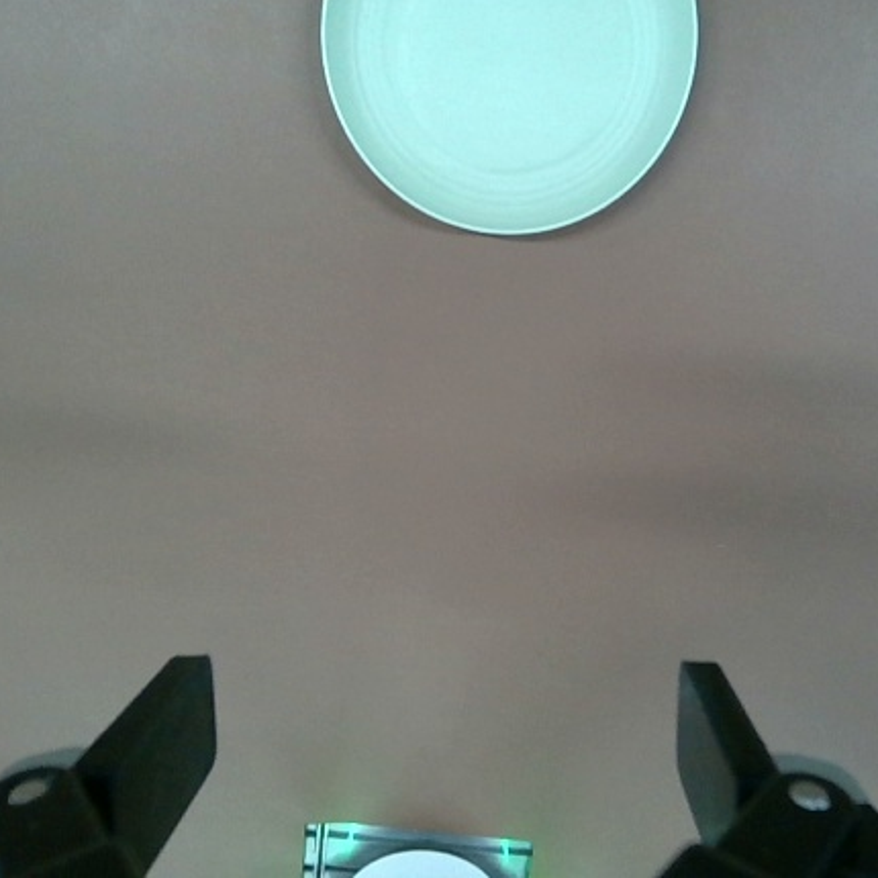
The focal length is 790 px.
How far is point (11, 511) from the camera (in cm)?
58.0
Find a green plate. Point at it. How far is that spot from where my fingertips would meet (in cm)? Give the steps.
Where the fingertips would meet: pixel (453, 678), depth ~ 16.4 cm
Green plate: pixel (511, 60), depth ~ 49.3 cm
Ahead = object depth - fingertip depth = 49.3 - 16.4 = 32.9 cm
Right of the fingertips ~ 1.5 cm
Down from the fingertips ~ -26.7 cm
Distance = sqrt(ahead**2 + right**2 + down**2) = sqrt(32.9**2 + 1.5**2 + (-26.7)**2) = 42.4 cm
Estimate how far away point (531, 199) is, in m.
0.512
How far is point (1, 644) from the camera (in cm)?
61.2
